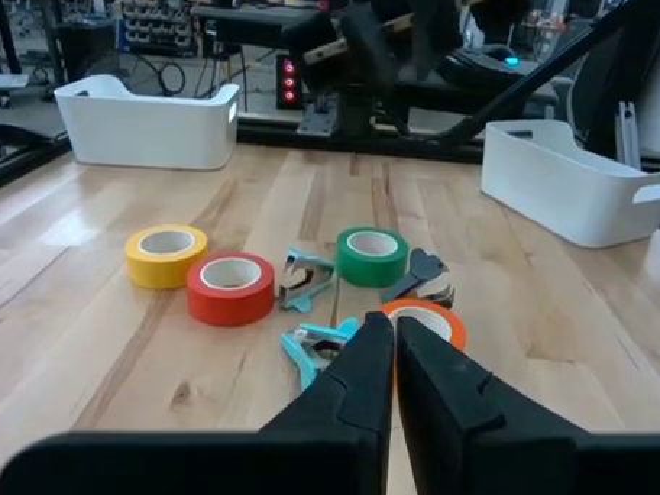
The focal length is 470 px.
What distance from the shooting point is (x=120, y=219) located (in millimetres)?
392

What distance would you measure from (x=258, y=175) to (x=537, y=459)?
19.24 inches

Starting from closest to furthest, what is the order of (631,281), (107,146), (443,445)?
(443,445)
(631,281)
(107,146)

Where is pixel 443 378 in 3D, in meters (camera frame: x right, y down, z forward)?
(0.017, 0.020, 0.071)

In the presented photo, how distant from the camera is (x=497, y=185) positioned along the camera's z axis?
1.597ft

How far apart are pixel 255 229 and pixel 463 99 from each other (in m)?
0.487

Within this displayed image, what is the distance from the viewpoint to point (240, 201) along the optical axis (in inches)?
17.40

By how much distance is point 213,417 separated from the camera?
0.709 feet

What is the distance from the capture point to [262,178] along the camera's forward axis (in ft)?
1.650

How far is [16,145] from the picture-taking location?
520 millimetres

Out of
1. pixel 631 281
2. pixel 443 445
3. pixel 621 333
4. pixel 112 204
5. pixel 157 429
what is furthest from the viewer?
pixel 112 204

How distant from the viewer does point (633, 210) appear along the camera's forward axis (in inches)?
15.99

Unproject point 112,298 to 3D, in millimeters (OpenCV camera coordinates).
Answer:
(-134, 32, 294)

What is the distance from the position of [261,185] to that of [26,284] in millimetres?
236

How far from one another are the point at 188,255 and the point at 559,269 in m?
0.283

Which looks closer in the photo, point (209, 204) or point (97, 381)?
point (97, 381)

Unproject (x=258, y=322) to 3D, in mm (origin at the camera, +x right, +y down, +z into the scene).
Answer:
(-43, 45, 285)

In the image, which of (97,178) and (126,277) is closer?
(126,277)

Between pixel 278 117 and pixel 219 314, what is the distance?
44.2 cm

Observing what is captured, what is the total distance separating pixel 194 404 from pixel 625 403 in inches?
8.72

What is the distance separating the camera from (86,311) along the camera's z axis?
280mm

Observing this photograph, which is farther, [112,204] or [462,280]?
[112,204]

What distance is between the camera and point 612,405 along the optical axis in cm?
23.6
